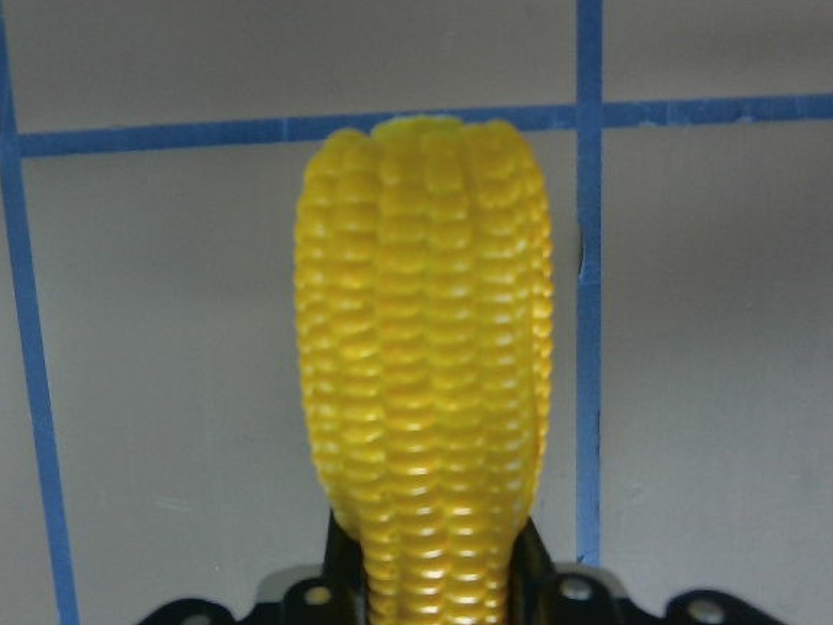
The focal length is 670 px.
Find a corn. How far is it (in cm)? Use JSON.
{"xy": [424, 264], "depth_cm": 11.9}
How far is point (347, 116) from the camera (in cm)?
26.9
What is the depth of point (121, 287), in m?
0.285
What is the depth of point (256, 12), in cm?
26.5
